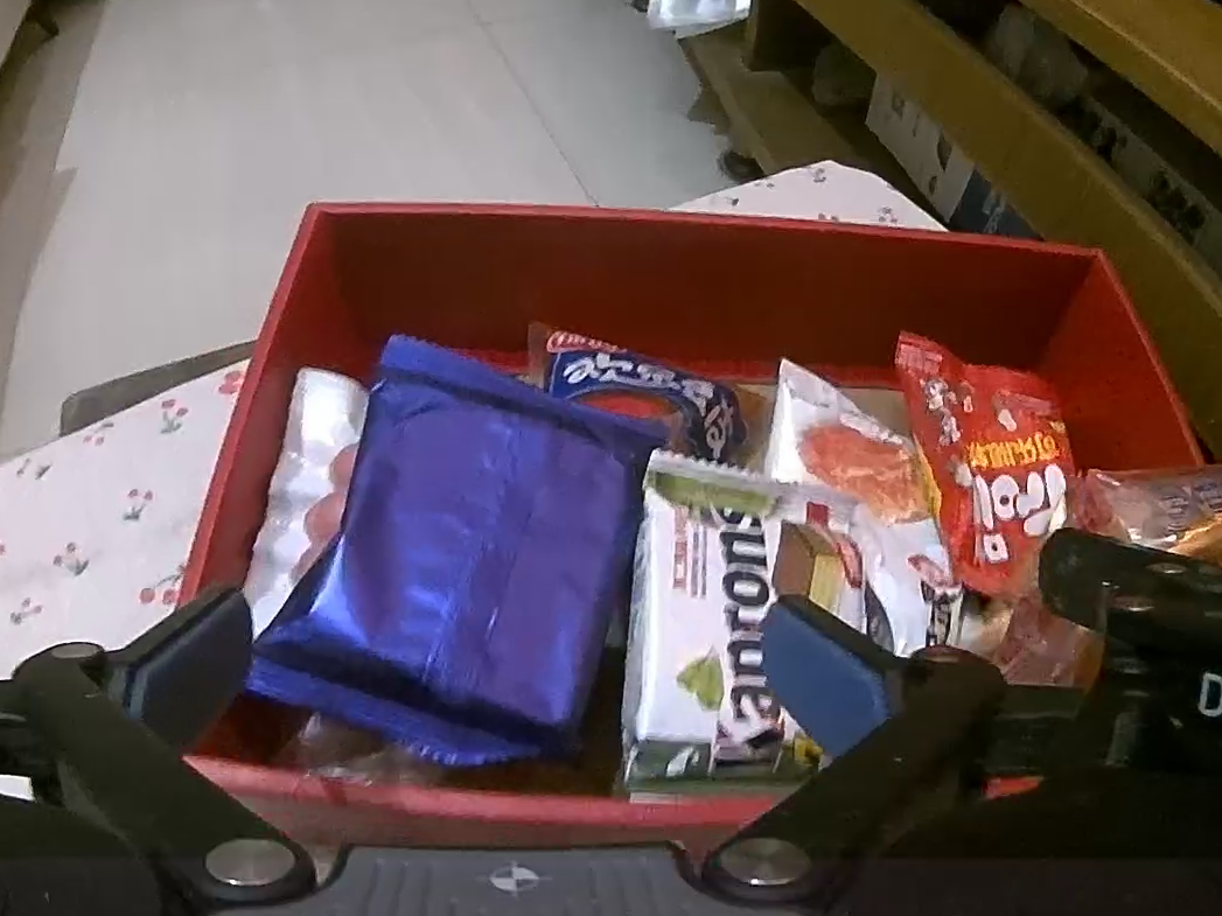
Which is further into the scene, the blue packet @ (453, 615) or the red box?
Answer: The red box.
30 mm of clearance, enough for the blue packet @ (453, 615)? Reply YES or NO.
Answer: NO.
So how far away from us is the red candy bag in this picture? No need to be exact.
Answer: 255 mm.
